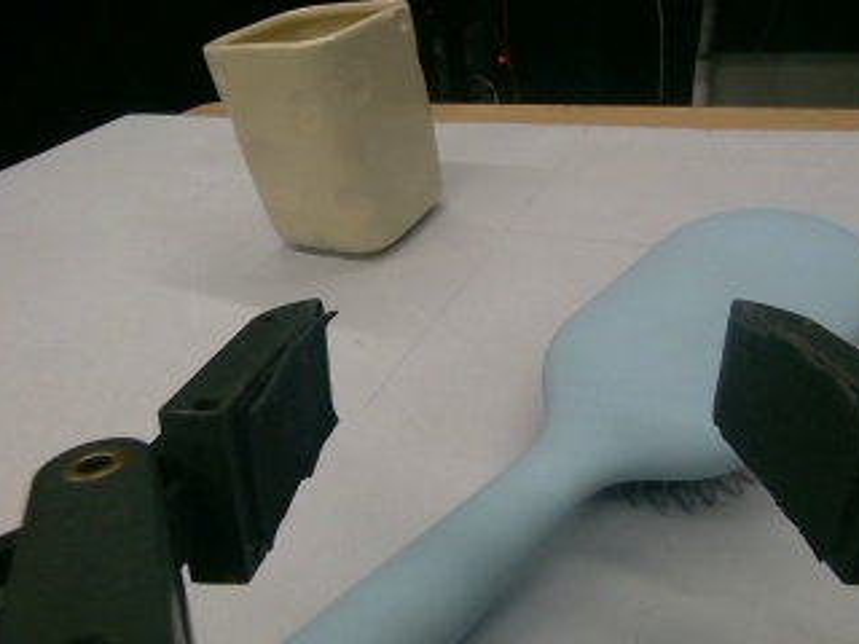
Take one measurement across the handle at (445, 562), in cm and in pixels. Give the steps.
Actual size ≈ 2.3 cm
Edges: (424, 535), (484, 611)
Size in pixels = √((484 − 424)² + (611 − 535)²) = 97 px
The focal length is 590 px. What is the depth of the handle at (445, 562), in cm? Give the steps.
Distance from the camera = focal length × actual size ÷ size in pixels = 590 × 2.3 ÷ 97 = 14.0 cm
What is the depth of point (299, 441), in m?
0.09
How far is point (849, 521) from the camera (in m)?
0.07
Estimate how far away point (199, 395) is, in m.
0.07
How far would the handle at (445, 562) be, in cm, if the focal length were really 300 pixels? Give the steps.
Distance from the camera = focal length × actual size ÷ size in pixels = 300 × 2.3 ÷ 97 = 7.1 cm
